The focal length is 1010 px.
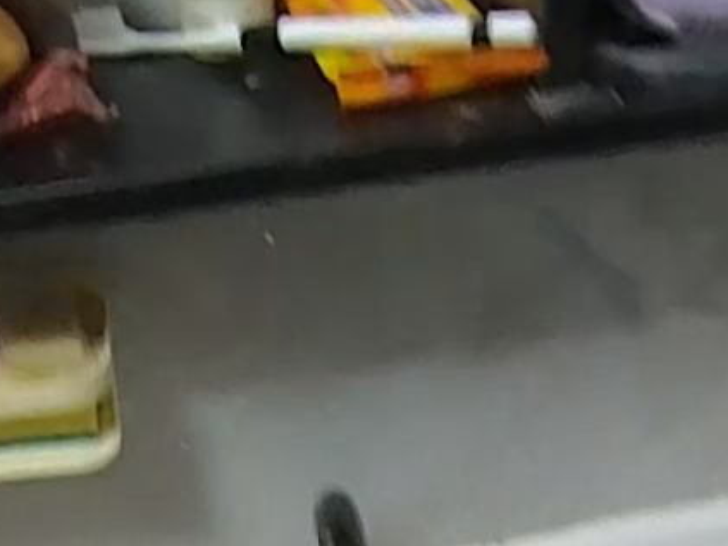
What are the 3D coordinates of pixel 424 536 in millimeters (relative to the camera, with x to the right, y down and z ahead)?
(41, 175, 651)

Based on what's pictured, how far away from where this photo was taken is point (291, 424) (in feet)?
1.947

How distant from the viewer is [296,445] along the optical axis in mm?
600

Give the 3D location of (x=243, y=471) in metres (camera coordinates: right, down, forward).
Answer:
(-0.072, 0.122, 0.604)

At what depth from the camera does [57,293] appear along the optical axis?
0.453 metres

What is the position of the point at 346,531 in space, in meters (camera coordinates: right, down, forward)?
(-0.007, 0.115, 0.437)

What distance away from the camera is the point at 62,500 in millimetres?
593

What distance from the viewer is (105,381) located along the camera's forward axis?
17.06 inches

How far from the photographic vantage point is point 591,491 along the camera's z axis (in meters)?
0.704

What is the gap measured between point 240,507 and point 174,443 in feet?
0.214

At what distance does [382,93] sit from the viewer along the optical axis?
35.8cm

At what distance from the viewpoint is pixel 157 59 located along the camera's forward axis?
1.364ft

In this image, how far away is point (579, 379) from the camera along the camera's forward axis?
0.676 meters
